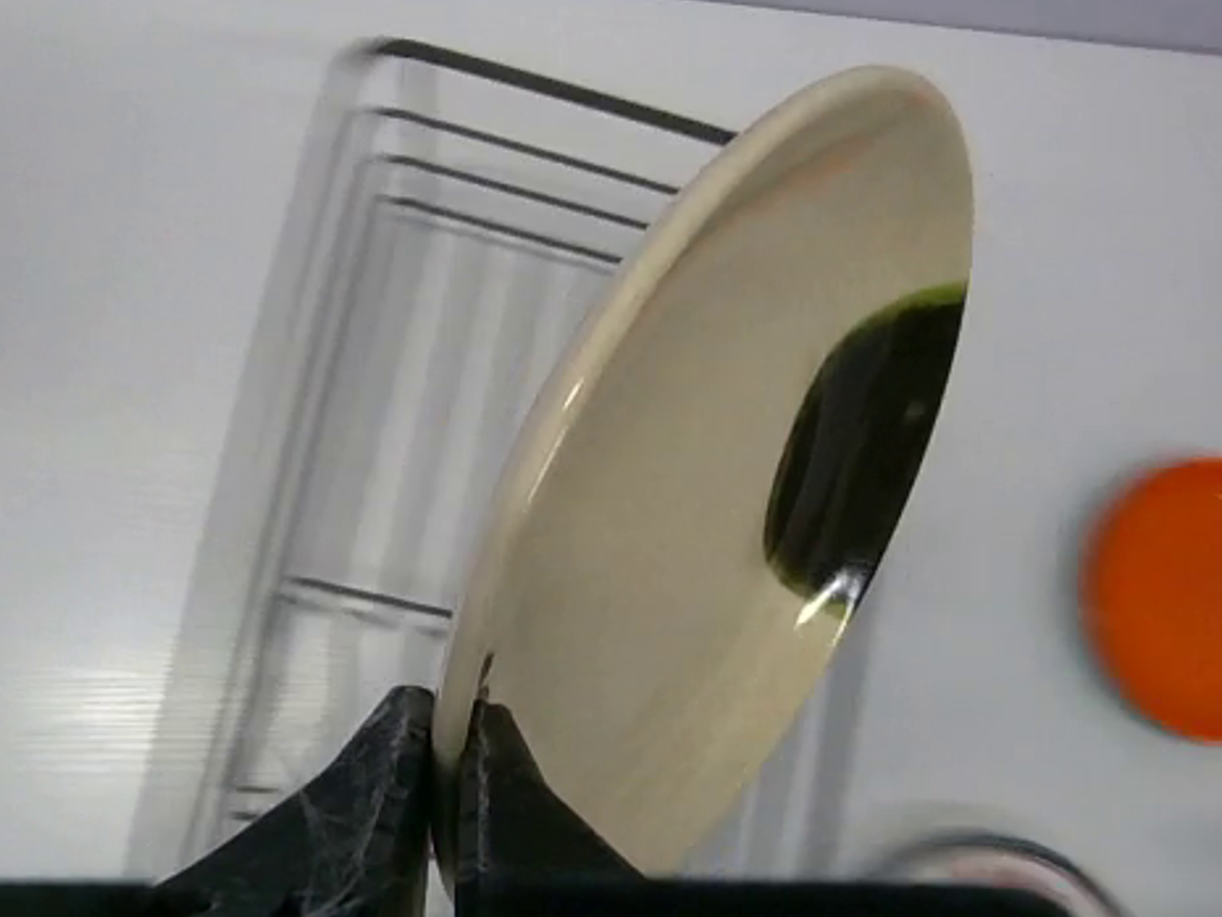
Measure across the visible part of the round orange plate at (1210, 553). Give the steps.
Actual size ≈ 14.9 cm
Edges: (1206, 458), (1206, 739)
Apparent size = 739 − 458 = 281 px
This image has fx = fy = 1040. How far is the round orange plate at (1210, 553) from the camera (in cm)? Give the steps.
Distance = focal length × actual size ÷ apparent size = 1040 × 14.9 ÷ 281 = 55.1 cm
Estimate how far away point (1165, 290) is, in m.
0.566
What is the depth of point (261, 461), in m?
0.493
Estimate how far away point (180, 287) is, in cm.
49.8
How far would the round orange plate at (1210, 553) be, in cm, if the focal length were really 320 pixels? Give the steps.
Distance = focal length × actual size ÷ apparent size = 320 × 14.9 ÷ 281 = 17.0 cm
